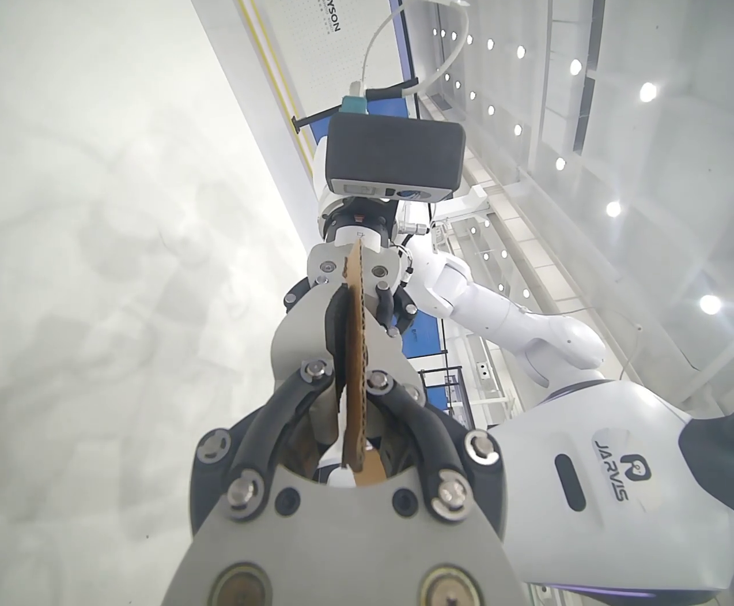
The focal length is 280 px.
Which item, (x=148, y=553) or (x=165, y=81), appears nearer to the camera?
(x=148, y=553)

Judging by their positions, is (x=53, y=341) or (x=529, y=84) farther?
(x=529, y=84)

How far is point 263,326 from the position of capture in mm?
437

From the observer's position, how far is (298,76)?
7.749ft

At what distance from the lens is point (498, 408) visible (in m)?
4.714

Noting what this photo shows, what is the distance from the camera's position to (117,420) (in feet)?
0.626

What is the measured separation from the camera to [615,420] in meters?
0.373

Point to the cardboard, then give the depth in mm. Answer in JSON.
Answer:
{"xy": [356, 366], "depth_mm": 99}

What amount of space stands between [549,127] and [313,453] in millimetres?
6048

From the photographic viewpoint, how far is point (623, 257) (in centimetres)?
391.8

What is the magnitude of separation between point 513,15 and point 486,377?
20.035ft

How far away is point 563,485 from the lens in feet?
1.192

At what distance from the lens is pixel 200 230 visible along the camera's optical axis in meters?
0.324

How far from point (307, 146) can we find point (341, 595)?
3361 millimetres

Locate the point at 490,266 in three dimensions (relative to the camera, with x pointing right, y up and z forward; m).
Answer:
(2.780, 0.833, 6.375)

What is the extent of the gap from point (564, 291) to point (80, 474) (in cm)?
612.7

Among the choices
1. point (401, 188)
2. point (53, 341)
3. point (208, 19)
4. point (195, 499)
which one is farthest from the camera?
point (208, 19)

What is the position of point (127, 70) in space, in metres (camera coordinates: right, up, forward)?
(-0.242, 0.238, 0.244)
